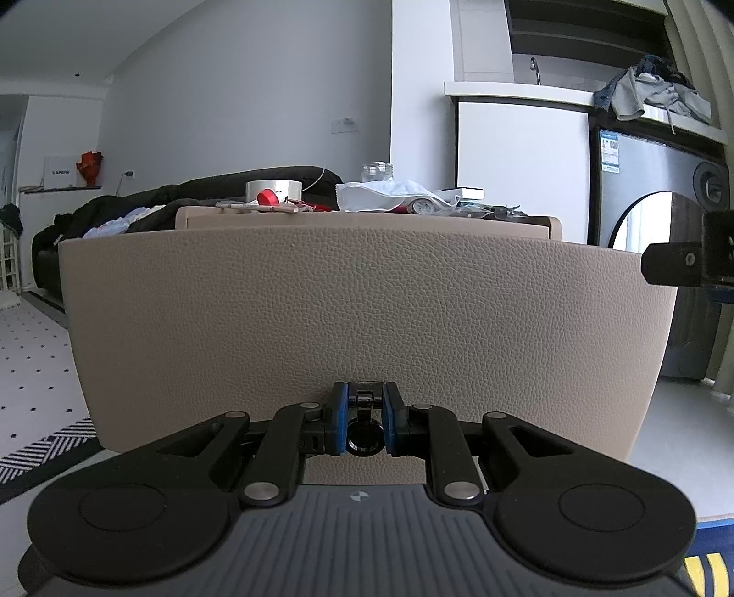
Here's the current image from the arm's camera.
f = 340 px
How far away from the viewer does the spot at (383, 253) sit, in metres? 0.147
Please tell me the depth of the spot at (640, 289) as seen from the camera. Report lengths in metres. 0.144
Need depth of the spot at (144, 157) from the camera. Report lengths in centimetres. 245.0
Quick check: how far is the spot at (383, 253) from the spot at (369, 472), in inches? 4.5
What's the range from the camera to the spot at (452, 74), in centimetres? 103.8
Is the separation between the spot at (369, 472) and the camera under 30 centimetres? yep
